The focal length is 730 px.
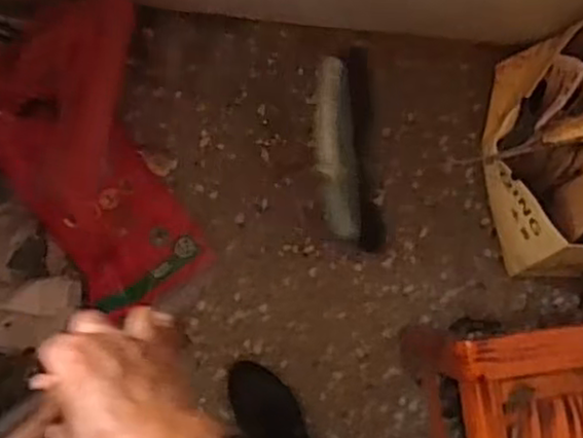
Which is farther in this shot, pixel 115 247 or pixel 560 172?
pixel 115 247

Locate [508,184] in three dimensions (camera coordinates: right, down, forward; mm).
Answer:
(322, -54, 1089)

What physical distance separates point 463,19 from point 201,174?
21.97 inches

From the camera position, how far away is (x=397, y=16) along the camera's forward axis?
4.453 ft

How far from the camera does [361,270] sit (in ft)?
4.114

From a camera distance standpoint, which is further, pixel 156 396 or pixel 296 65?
pixel 296 65

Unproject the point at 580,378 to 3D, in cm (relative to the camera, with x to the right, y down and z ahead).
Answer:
(34.5, 18.7, 90.3)

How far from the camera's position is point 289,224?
4.169 ft

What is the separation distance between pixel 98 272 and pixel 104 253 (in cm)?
3.4

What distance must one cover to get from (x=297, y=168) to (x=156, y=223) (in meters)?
0.262

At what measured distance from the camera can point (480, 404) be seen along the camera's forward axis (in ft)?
2.921

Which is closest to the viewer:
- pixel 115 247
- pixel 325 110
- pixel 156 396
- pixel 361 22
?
pixel 156 396

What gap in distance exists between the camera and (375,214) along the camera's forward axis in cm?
125.4

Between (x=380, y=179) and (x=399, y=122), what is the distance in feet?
0.357

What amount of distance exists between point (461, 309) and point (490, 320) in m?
0.050

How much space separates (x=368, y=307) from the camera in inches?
49.24

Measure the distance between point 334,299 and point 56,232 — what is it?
47.9 cm

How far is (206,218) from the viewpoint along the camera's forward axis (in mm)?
1269

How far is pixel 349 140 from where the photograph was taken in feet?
3.635

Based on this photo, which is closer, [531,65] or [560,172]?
[560,172]

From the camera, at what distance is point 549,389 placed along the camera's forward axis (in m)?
0.899

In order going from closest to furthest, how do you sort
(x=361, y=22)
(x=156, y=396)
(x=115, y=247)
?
(x=156, y=396) → (x=115, y=247) → (x=361, y=22)

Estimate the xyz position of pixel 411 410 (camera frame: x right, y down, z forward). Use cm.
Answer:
(19.8, 31.1, 124.8)
